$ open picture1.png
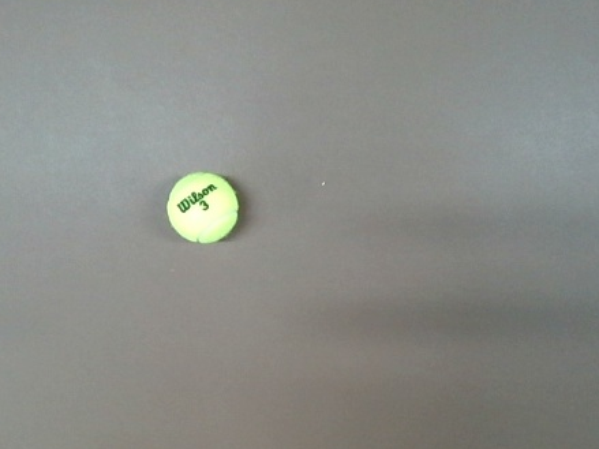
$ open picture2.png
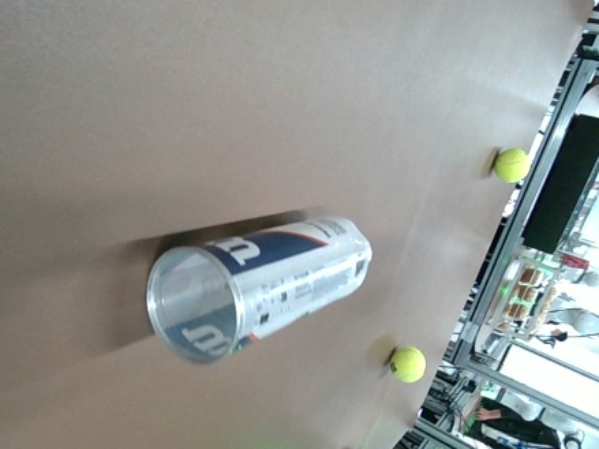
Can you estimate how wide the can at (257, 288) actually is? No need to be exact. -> 7 centimetres
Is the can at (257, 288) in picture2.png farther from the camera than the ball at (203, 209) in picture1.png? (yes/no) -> no
